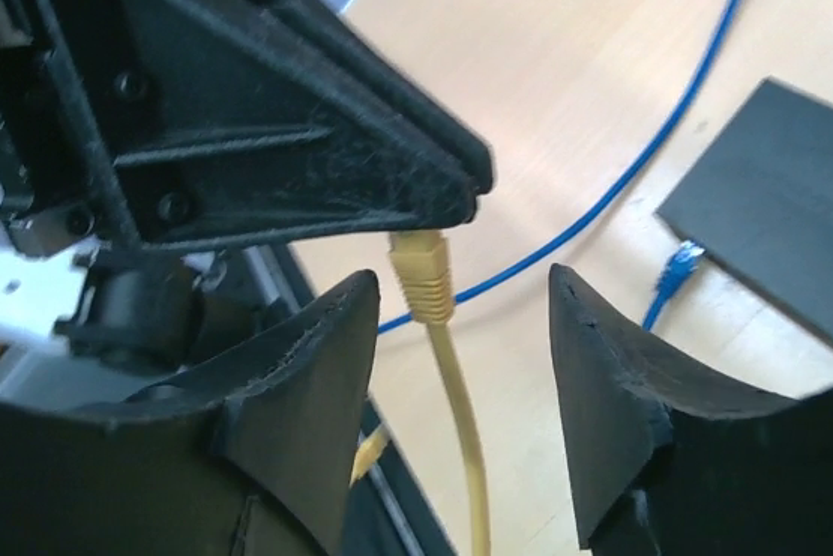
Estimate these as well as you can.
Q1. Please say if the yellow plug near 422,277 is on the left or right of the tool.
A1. Left

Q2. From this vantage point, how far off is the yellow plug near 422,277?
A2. About 150 millimetres

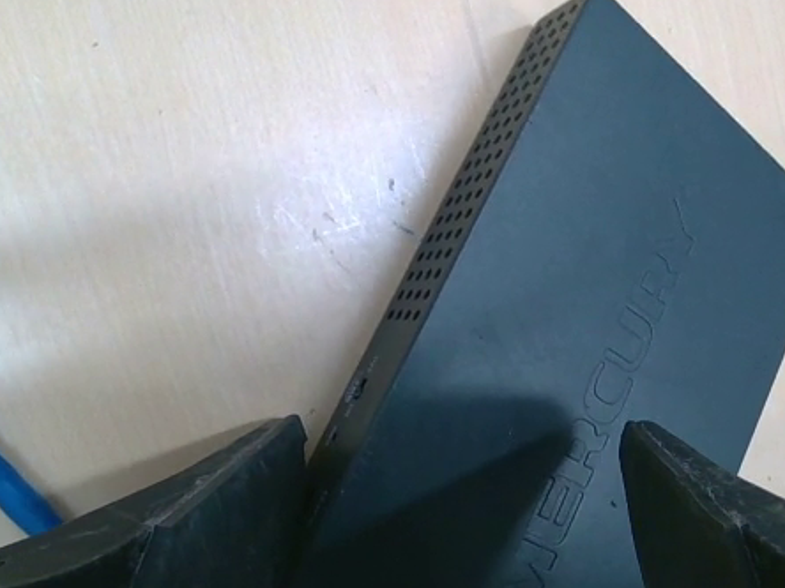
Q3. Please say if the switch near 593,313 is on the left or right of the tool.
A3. Right

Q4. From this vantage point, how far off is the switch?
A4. About 155 millimetres

